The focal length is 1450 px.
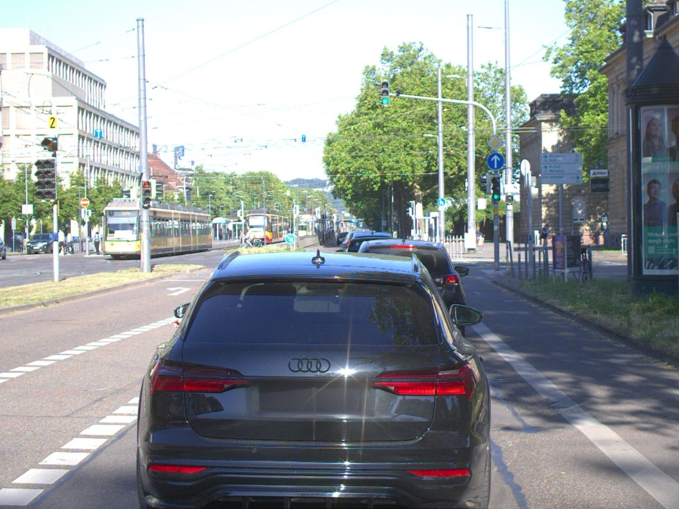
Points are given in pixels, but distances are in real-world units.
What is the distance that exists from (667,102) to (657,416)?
1761 cm

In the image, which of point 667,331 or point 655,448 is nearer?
point 655,448

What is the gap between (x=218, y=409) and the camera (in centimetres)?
699

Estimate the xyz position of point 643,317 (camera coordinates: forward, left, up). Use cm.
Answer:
(2319, -486, -101)

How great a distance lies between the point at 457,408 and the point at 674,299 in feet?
64.5

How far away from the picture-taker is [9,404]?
12.9m

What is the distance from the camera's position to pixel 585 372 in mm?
16699

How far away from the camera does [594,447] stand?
35.3ft

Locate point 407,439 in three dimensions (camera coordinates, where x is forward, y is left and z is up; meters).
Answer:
(6.87, -0.32, -0.87)

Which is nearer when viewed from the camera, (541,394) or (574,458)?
(574,458)

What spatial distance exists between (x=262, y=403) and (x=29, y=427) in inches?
210

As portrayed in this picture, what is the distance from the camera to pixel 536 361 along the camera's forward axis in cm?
1793

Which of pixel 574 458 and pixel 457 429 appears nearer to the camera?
pixel 457 429

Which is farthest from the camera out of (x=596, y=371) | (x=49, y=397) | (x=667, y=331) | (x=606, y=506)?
(x=667, y=331)

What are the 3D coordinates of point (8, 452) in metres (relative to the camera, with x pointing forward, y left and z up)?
(10.10, 2.29, -1.36)

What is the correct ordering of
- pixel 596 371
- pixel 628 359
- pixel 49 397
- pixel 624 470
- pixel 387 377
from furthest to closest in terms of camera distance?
pixel 628 359
pixel 596 371
pixel 49 397
pixel 624 470
pixel 387 377

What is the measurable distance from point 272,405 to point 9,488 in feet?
8.46

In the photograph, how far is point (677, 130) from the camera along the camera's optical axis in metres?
29.1

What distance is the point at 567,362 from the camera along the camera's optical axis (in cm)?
1792

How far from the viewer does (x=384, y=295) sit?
7214 millimetres

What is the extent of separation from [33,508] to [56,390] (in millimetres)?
5995

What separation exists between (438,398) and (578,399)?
727 cm

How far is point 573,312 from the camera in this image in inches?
1070
